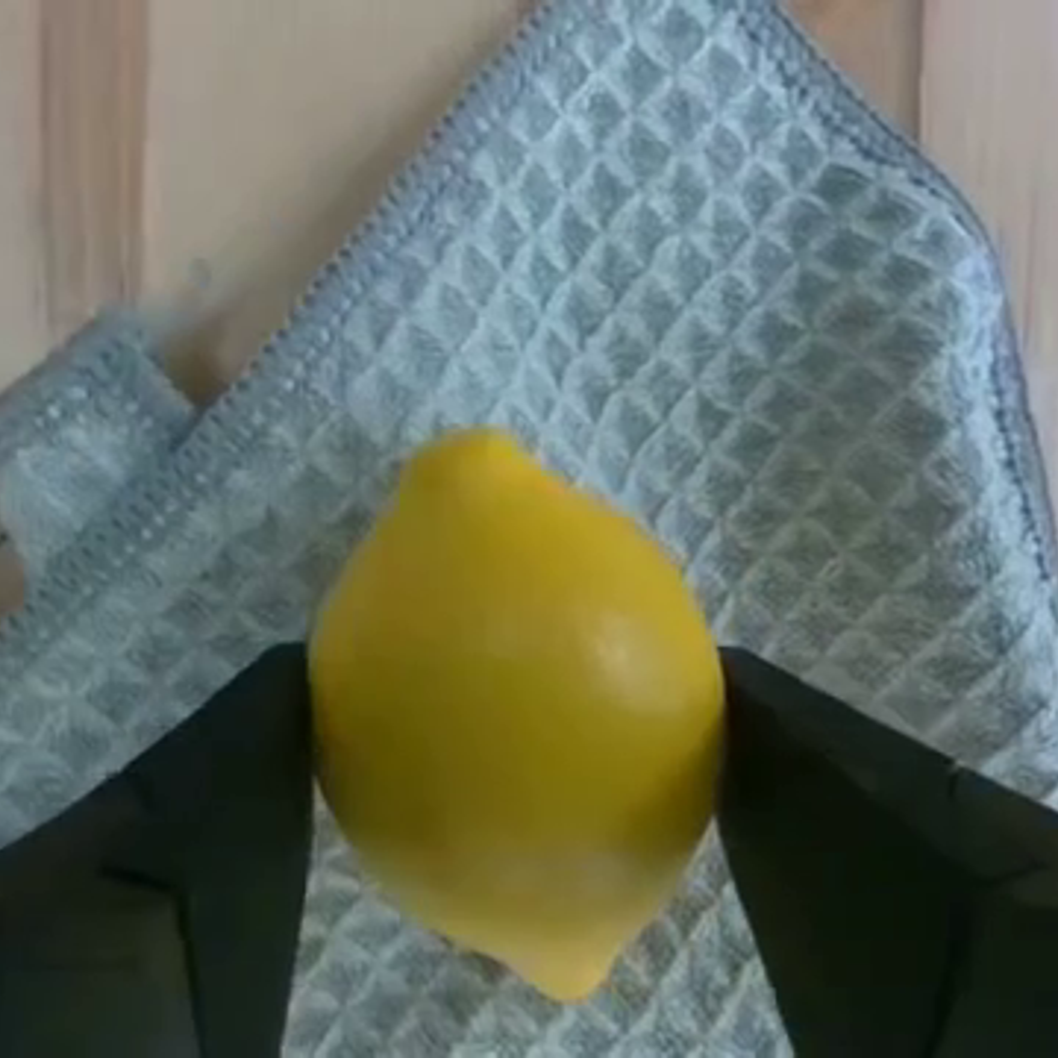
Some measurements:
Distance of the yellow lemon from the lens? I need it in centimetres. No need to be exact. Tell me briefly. Estimated at 9 centimeters.
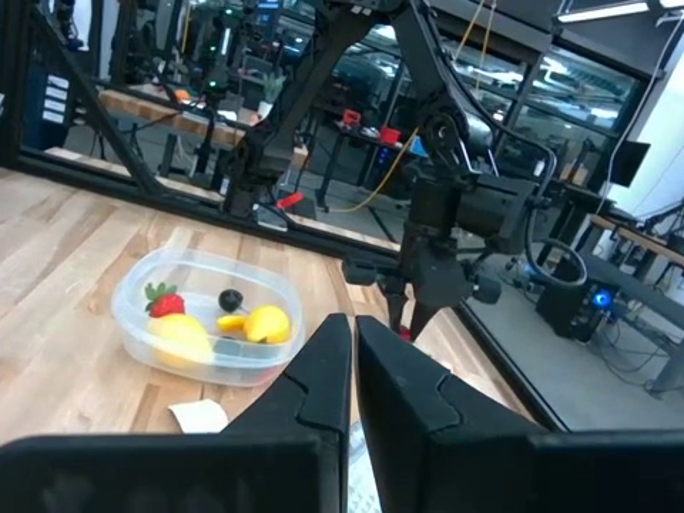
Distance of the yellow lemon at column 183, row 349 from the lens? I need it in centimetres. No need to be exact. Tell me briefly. Estimated at 37 centimeters.
